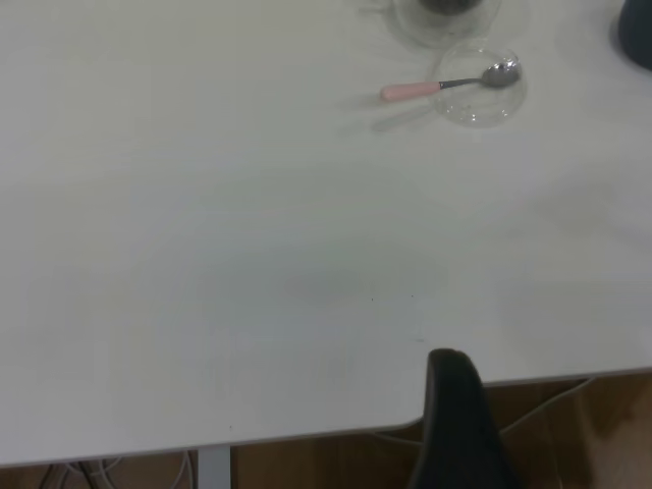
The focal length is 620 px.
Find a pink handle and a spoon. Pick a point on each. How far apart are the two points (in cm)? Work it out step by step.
Pink handle: pixel (394, 92), depth ~ 57.2 cm
Spoon: pixel (501, 75), depth ~ 58.0 cm
Gap across the image ~ 10.0 cm
Depth gap = 58.0 - 57.2 = 0.8 cm
Distance = sqrt(gap across the image**2 + depth gap**2) = sqrt(10.0**2 + 0.8**2) = 10.0 cm
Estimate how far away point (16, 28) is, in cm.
61.2
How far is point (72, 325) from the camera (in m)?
0.479
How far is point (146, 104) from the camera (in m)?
0.570
